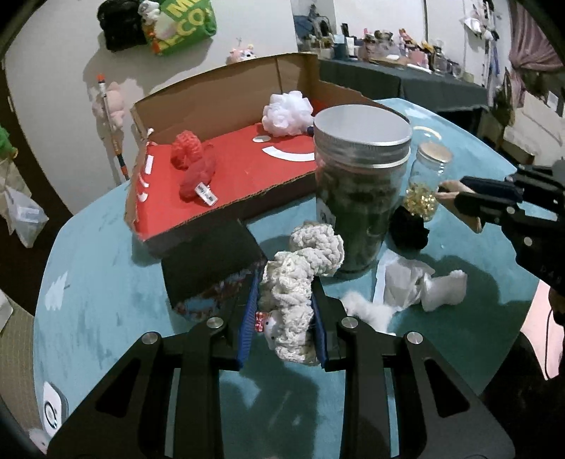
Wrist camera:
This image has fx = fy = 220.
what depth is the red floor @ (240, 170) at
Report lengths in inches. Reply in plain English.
Close to 11.9 in.
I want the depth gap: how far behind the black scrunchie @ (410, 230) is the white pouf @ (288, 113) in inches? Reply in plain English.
By about 5.9 in.
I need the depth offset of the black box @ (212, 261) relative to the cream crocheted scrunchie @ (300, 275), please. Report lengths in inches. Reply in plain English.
The black box @ (212, 261) sits 1.2 in further back.
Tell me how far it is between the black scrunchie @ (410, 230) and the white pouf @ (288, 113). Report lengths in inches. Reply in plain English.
10.4 in
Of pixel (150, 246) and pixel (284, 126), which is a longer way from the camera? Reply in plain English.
Pixel (284, 126), by depth.
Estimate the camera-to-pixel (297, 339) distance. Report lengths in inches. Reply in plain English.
The camera is 3.2 in from pixel (297, 339).
